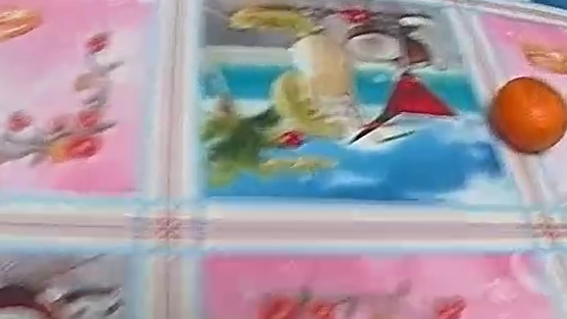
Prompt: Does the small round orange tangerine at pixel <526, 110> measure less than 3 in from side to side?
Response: Yes

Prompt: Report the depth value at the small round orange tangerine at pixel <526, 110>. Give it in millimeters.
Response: 249 mm from the camera.

